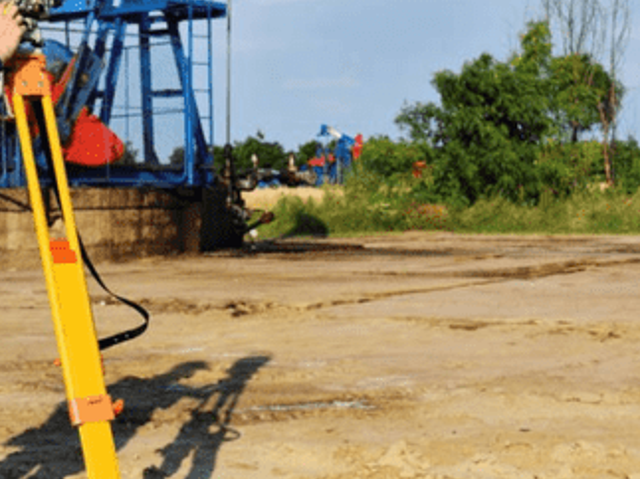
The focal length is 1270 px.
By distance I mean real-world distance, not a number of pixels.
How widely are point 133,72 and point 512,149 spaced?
917cm

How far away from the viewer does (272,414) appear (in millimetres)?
5770

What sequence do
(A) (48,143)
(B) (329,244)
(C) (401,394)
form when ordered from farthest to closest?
(B) (329,244), (C) (401,394), (A) (48,143)

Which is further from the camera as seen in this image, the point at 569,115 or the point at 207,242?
the point at 569,115

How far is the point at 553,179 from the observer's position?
23937 millimetres

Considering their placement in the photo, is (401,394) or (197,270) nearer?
(401,394)

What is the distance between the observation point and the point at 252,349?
310 inches

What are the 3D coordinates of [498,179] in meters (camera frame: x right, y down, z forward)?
(3.27, -1.12, 23.59)

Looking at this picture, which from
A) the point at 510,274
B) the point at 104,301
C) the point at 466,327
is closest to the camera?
the point at 466,327

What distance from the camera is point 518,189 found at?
2367 cm

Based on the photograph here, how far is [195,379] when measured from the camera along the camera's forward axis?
6.79 m

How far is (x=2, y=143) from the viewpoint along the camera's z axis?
13.9 metres

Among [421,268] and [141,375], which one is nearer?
[141,375]

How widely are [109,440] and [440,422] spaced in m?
2.84

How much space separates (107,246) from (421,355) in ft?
26.7

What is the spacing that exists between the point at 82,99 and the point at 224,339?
8244 mm

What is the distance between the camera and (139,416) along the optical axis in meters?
5.76

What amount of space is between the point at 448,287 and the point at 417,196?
12338 mm

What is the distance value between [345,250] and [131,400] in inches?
465

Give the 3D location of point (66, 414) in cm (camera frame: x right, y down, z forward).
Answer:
(-114, 79, 566)

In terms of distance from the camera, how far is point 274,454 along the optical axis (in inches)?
195

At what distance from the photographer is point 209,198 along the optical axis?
1723 cm

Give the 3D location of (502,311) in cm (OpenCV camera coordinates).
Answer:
(137, 54, 971)
